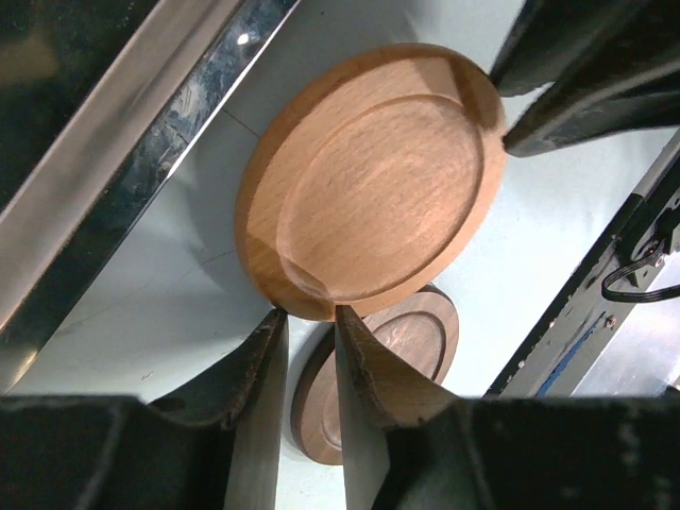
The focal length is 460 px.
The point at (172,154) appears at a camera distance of 3.8 inches.
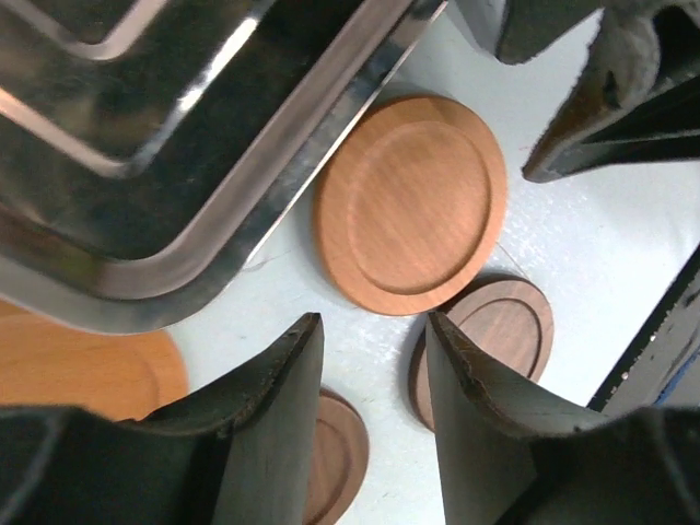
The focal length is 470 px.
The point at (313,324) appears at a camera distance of 5.1 inches.
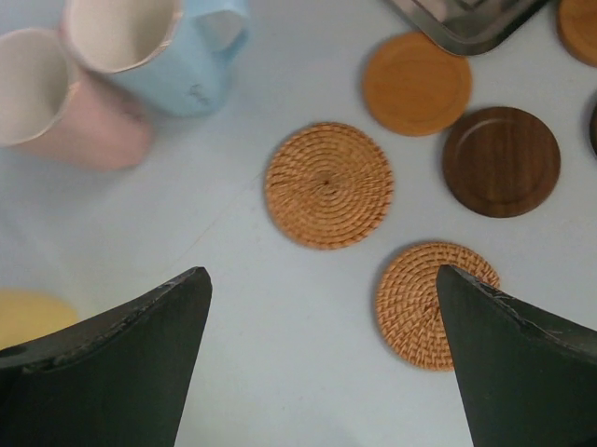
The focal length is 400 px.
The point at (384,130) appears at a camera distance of 13.2 inches.
